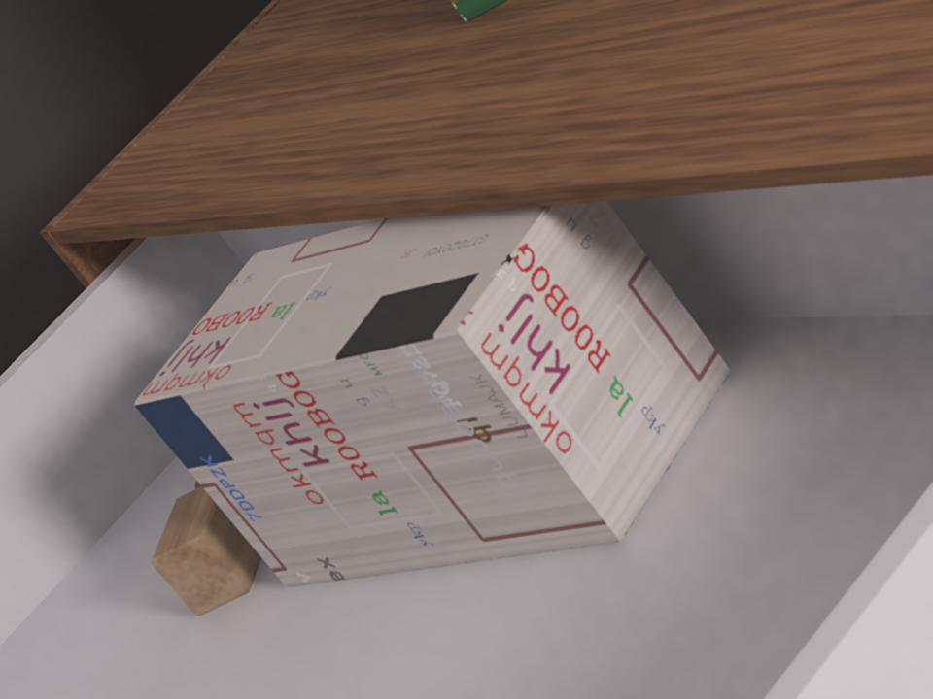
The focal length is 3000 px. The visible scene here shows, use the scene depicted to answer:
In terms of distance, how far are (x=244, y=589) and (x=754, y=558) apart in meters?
0.20

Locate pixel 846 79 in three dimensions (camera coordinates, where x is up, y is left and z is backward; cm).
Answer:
(6.0, -8.4, -66.5)

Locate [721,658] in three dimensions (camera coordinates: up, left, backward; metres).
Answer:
(-0.069, -0.057, -0.665)

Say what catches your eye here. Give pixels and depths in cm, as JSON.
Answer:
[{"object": "block", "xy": [204, 554], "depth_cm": 83.8}]

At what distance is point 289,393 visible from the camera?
762 millimetres

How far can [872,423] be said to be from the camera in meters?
0.71

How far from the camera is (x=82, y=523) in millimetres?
940

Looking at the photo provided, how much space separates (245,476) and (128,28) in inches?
15.59

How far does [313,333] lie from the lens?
763 millimetres

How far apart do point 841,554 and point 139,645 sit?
26.5 centimetres

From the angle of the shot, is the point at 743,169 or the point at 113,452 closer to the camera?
the point at 743,169

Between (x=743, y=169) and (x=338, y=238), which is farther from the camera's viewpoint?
(x=338, y=238)

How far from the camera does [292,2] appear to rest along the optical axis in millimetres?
985

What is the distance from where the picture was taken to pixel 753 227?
2.475 feet

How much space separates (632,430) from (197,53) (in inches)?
18.44

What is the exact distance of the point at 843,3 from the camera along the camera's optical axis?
700 mm

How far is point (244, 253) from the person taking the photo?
3.171ft

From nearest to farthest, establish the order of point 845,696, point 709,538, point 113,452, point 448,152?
point 845,696, point 709,538, point 448,152, point 113,452
